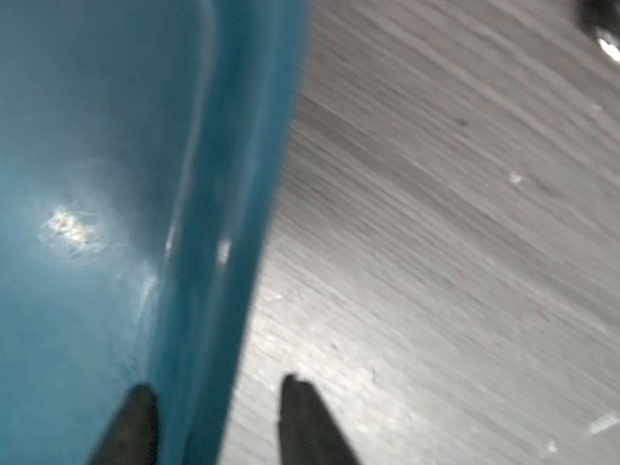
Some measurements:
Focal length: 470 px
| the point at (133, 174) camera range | 0.12 m |
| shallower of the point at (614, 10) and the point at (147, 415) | the point at (147, 415) |
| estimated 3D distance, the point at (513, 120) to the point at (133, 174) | 0.11 m |
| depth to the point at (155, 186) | 0.12 m |
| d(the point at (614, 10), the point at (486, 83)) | 0.03 m |
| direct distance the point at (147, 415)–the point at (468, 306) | 0.10 m |
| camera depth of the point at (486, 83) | 0.14 m |
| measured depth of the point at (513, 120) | 0.14 m |
